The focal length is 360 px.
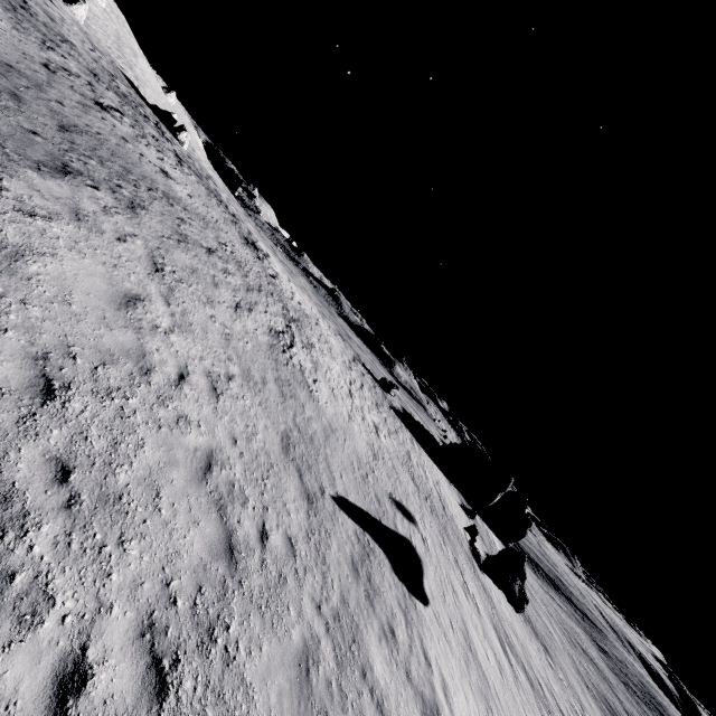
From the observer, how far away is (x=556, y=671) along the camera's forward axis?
107 ft

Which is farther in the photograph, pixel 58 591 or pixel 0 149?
pixel 0 149

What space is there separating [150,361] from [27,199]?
13.1ft

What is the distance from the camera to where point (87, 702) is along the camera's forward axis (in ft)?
12.0

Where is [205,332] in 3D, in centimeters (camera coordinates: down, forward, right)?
(-75, 1070, -457)

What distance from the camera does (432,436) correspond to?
55.8m

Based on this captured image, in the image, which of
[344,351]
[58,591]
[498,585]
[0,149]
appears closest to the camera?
[58,591]

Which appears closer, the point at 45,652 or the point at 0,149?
the point at 45,652

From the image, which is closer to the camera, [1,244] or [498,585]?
[1,244]

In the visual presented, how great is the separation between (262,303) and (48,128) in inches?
358

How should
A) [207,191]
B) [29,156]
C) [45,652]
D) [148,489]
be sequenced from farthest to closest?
[207,191], [29,156], [148,489], [45,652]

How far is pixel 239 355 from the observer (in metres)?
12.0

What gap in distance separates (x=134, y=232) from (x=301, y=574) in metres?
10.1

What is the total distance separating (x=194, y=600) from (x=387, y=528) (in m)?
10.7

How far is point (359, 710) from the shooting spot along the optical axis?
7.02 m

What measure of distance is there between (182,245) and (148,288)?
13.9ft

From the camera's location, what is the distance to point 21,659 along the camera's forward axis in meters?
3.43

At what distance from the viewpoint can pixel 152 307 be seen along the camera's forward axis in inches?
351

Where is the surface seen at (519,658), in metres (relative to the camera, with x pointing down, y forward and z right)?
(19.38, 23.09, 10.43)

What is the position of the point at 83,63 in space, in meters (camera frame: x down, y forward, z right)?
(-14.05, 17.06, -13.09)

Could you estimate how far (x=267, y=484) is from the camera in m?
8.94

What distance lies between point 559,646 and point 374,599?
46.4 metres

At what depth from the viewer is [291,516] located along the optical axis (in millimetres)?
9078
